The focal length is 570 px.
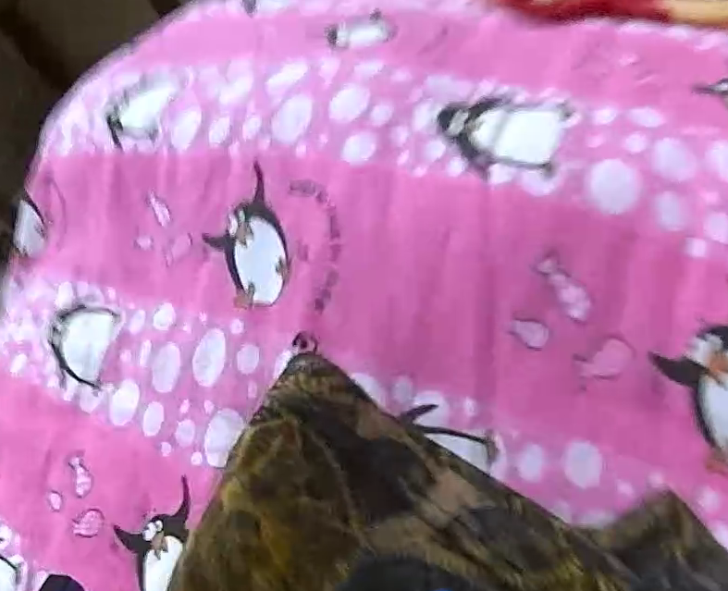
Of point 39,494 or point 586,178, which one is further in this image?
point 39,494

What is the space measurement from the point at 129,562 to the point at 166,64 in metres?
0.280

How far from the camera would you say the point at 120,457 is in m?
0.234

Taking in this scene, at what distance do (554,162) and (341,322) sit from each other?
102mm

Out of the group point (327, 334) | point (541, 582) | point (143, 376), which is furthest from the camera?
point (143, 376)

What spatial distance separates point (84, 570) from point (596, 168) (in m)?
0.269

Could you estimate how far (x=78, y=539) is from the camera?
217 mm

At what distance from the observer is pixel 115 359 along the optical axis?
26.0 cm

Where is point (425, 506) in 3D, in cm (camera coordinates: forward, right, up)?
(16.6, 2.0, -6.3)

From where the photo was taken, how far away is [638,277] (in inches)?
7.00

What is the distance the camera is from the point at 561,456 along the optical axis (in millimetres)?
176

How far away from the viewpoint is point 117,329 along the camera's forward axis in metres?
0.266

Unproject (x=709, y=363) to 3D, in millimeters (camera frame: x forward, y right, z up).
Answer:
(161, 115, -14)

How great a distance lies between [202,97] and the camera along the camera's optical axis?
0.898ft

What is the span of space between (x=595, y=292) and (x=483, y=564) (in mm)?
95

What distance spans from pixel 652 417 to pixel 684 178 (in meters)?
0.090

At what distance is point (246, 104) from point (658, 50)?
8.01 inches

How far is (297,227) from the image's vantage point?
0.229 meters

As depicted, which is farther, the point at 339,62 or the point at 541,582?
the point at 339,62

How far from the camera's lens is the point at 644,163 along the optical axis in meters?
0.193

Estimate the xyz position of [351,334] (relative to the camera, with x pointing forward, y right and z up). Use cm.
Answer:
(21.3, -0.5, -1.5)

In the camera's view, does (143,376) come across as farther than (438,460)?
Yes

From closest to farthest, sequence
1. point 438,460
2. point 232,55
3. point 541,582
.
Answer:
point 541,582
point 438,460
point 232,55
